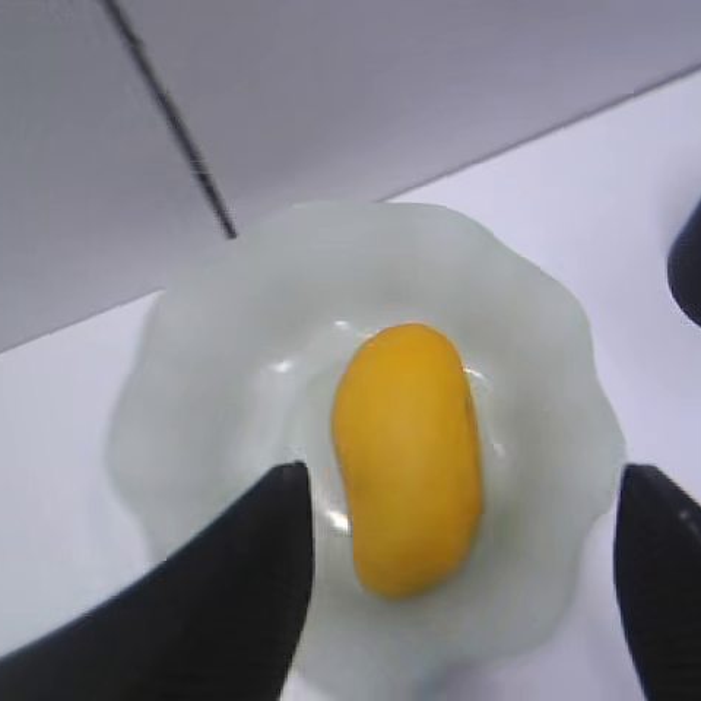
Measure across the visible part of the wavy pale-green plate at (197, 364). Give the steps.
Physical size ≈ 22.0 cm
Edge pixels: (176, 279), (576, 595)
Size in the image = √((576 - 176)² + (595 - 279)²) = 510 px
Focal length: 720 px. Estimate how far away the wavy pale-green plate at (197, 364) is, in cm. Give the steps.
Depth = focal length · physical size / size in the image = 720 · 22.0 / 510 = 31.1 cm
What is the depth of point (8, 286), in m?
0.327
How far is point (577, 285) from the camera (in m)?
0.393
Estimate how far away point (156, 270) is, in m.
0.369
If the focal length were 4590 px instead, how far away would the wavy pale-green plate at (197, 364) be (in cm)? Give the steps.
Depth = focal length · physical size / size in the image = 4590 · 22.0 / 510 = 198.0 cm
